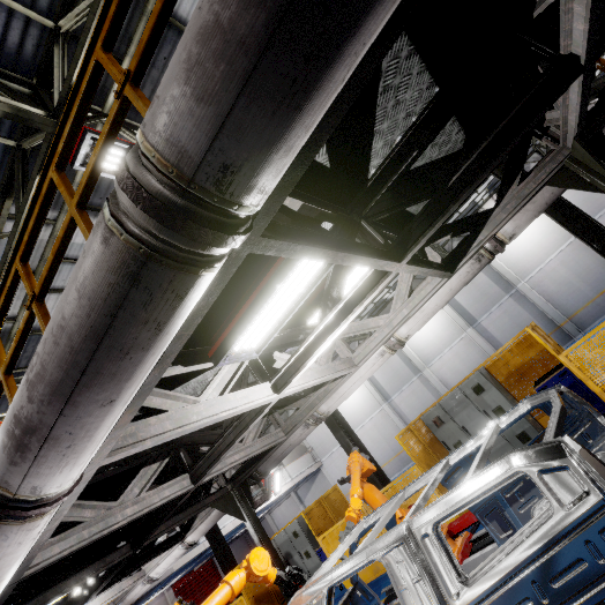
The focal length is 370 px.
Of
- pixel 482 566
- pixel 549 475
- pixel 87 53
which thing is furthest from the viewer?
pixel 87 53

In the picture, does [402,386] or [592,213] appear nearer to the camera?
[592,213]

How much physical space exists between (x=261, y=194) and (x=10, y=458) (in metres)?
1.83

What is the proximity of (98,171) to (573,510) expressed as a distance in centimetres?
360

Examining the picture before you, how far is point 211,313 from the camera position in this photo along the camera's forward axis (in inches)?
142

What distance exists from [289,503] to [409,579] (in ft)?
110

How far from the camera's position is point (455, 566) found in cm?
237

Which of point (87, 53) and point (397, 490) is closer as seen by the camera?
point (87, 53)

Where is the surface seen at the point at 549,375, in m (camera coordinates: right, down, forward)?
(5.36, 1.58, 7.95)

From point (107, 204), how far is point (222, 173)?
0.48 meters

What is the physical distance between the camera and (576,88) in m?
2.93

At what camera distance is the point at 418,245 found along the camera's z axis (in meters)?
3.24

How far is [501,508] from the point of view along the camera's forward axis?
3710 mm

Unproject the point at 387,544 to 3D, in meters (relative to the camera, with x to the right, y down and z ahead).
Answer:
(0.61, 1.74, 2.71)

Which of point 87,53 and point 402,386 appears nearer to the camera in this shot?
point 87,53

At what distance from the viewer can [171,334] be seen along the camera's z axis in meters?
1.66

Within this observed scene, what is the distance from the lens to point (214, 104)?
3.47 feet

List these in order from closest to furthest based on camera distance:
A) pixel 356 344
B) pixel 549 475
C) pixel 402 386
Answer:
pixel 549 475 < pixel 402 386 < pixel 356 344

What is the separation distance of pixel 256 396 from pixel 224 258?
276 centimetres

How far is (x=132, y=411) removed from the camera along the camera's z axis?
2335 mm

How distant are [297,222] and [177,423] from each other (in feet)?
6.73

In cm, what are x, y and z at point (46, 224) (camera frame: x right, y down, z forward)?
(-499, -154, 730)

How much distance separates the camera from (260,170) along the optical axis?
1.21m
